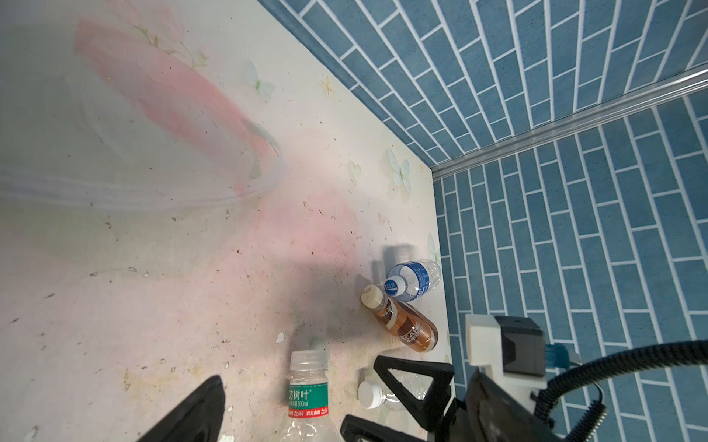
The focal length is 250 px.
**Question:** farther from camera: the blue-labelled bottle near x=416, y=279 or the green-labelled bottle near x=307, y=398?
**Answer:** Farther: the blue-labelled bottle

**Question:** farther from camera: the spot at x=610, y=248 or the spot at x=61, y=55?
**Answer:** Farther: the spot at x=610, y=248

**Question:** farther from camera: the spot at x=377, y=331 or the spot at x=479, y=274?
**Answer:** Farther: the spot at x=479, y=274

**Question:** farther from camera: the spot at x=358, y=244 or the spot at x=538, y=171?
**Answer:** Farther: the spot at x=538, y=171

